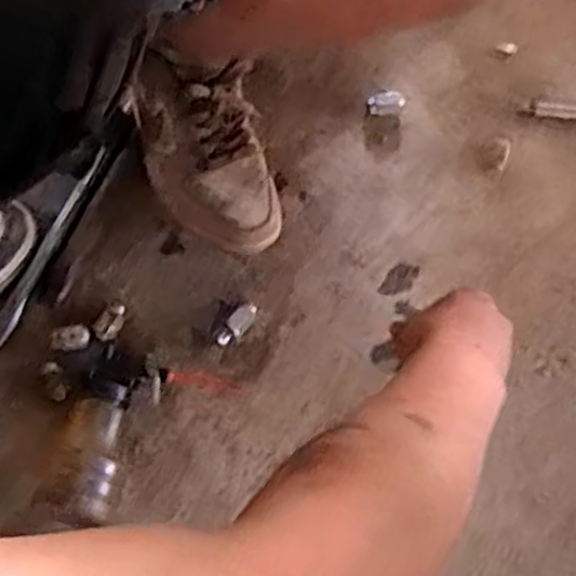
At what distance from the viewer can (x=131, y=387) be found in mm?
700

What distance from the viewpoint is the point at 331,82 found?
79.6cm

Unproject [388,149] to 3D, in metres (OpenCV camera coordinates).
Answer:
(0.101, -0.139, 0.791)

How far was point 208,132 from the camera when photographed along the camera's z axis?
2.270 feet

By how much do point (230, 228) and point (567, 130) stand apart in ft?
1.171

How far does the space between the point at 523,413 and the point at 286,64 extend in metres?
0.412

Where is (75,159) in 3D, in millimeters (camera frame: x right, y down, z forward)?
(-212, -128, 768)

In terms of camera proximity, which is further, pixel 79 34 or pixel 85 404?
pixel 85 404

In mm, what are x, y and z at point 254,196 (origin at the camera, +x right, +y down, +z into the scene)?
(-31, -85, 721)

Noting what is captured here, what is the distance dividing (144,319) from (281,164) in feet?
0.671

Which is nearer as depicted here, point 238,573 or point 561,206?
point 238,573

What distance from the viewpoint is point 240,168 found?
708mm

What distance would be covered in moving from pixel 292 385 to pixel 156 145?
0.833ft

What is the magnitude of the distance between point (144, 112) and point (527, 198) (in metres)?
0.380

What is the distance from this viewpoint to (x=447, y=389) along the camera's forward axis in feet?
1.363

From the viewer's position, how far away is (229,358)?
72.4cm

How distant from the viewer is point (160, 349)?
721mm

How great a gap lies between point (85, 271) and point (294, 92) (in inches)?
10.85

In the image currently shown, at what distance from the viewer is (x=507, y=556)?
68.3cm

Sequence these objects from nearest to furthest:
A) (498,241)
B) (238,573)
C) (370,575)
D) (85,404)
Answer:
(238,573) → (370,575) → (85,404) → (498,241)

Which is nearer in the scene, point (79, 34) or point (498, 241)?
point (79, 34)

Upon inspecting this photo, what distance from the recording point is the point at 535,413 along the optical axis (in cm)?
72.7

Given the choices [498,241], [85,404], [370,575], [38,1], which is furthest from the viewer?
[498,241]
